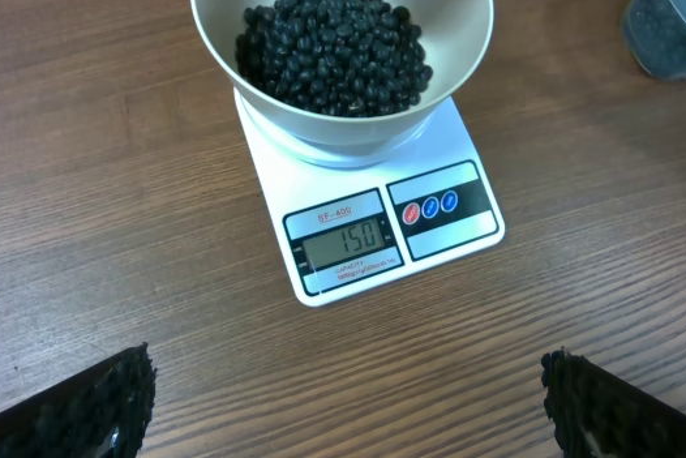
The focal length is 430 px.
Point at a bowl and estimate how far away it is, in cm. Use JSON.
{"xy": [453, 12], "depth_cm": 27.5}
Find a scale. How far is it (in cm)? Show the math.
Pixel: (382, 210)
Opposite edges: (267, 202), (469, 135)
Size in pixels = √((469 - 267)² + (202 - 135)²) = 213 px
Actual size ≈ 15.1 cm
Distance from the camera = focal length · actual size / size in pixels = 430 · 15.1 / 213 = 30.5 cm
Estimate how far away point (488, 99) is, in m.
0.345
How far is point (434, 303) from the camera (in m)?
0.292
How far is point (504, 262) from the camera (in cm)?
30.6
